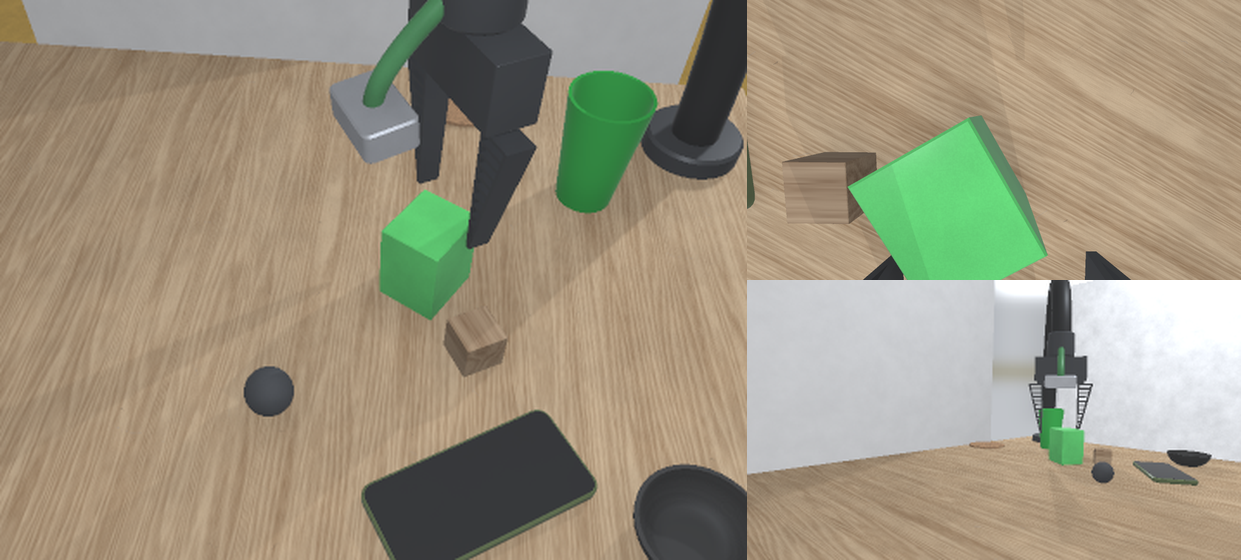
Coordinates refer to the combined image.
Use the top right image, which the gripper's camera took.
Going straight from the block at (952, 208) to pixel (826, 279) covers 14.4 centimetres.
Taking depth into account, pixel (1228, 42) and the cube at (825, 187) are 24.0 centimetres apart.
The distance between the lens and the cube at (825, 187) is 12.6 centimetres.
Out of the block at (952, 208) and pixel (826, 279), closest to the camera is the block at (952, 208).
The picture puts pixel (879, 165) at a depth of 15.8 centimetres.
